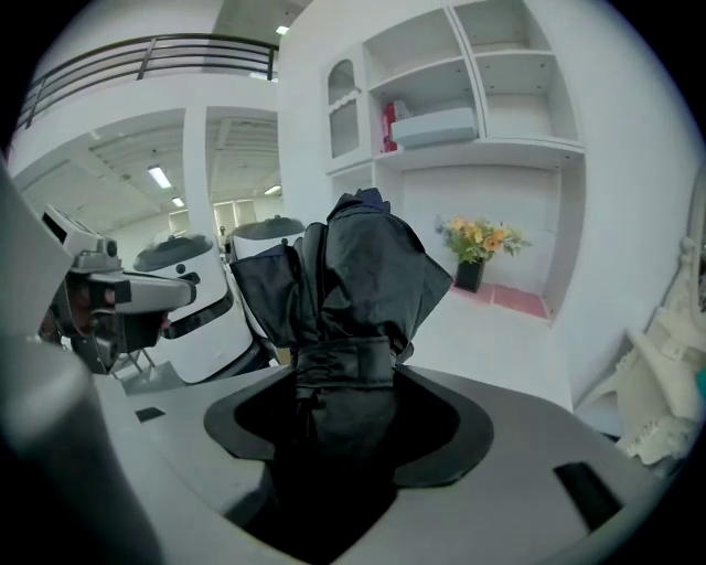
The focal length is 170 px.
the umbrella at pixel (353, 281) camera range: 8.9 cm
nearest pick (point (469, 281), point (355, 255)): Point (355, 255)
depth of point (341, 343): 8.3 cm
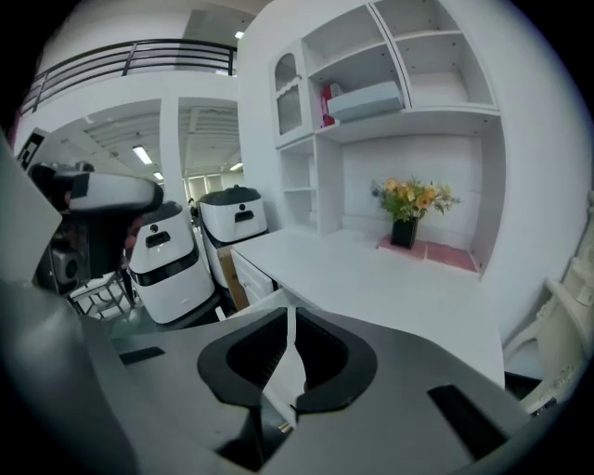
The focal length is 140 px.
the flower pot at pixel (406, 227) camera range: 45.4 cm
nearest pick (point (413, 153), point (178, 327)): Point (413, 153)
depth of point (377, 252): 50.4 cm
